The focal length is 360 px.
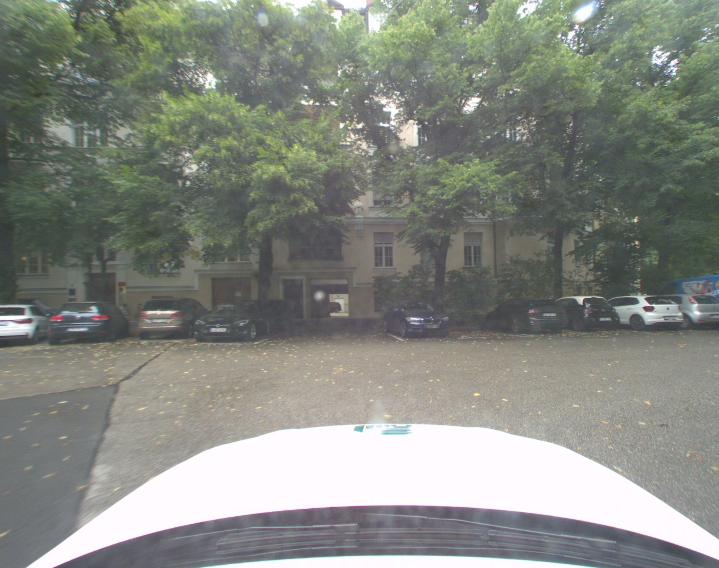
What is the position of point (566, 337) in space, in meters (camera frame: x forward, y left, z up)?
(11.21, -6.76, -1.73)

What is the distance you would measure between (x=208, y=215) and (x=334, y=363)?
7.10m

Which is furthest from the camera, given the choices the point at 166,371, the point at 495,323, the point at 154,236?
the point at 495,323

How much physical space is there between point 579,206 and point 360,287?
43.1 feet

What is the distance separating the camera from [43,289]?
73.5 feet

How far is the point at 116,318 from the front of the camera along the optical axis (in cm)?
1385

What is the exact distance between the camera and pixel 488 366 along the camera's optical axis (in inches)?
272

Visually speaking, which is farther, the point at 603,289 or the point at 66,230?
the point at 603,289

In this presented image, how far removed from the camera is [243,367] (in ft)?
25.0

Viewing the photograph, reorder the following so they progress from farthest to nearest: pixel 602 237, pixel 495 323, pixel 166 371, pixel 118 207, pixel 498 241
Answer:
pixel 498 241 > pixel 602 237 > pixel 495 323 > pixel 118 207 > pixel 166 371

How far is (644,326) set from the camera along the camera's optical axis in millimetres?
13461

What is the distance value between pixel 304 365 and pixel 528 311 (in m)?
9.37

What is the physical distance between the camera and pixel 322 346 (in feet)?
34.2

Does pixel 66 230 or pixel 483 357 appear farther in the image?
pixel 66 230

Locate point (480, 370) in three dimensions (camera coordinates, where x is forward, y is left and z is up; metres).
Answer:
(6.52, -2.27, -1.61)

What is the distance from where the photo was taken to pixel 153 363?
8.35 meters

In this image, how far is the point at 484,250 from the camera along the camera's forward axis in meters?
23.9

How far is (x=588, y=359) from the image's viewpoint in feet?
24.4

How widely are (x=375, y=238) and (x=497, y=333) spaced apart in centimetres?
1199

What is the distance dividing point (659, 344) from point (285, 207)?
11.2m

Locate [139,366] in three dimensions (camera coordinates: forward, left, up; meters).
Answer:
(8.11, 4.84, -1.79)

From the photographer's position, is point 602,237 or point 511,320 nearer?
point 511,320

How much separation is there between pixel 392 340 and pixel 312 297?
1413 cm
